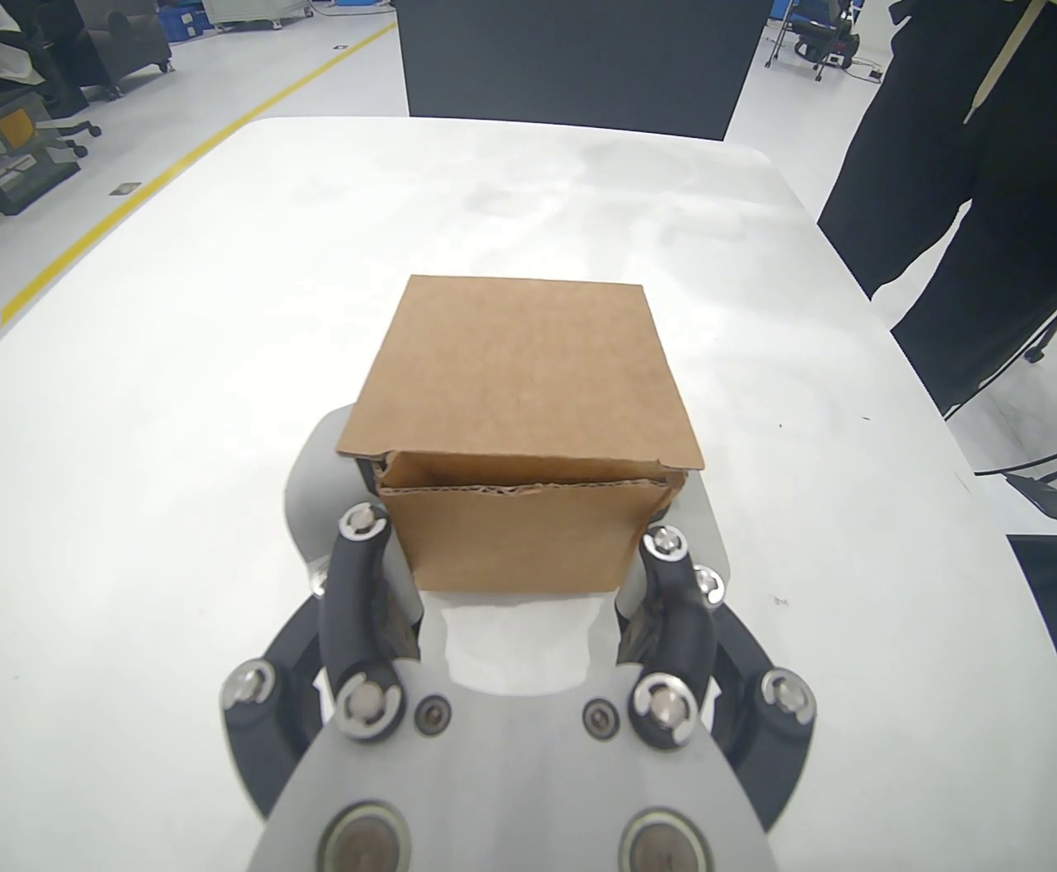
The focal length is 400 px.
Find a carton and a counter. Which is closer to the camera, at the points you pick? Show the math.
Carton: pixel (530, 363), depth ≈ 11.5 cm
Counter: pixel (163, 329), depth ≈ 23.8 cm
Depths: 11.5 < 23.8
Closer to the camera: carton
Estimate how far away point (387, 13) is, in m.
4.103
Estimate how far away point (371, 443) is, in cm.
9.7
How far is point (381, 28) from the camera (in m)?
3.640
